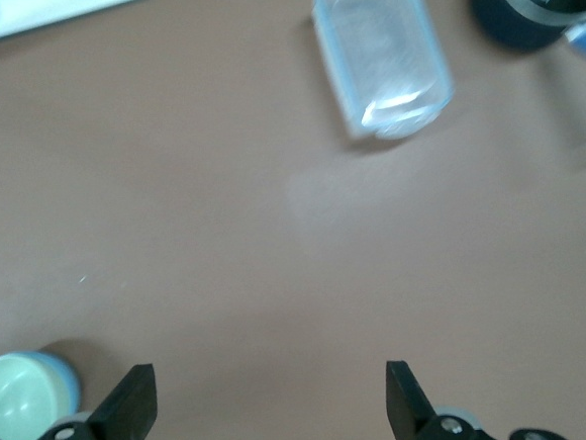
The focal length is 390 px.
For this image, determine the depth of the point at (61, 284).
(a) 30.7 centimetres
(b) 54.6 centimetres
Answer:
(b) 54.6 centimetres
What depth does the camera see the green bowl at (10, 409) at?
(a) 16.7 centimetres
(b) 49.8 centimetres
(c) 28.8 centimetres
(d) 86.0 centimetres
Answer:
(b) 49.8 centimetres
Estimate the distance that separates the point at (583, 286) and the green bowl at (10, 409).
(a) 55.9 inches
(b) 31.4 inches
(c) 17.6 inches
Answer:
(b) 31.4 inches
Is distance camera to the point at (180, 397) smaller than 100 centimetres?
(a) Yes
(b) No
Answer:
(a) Yes
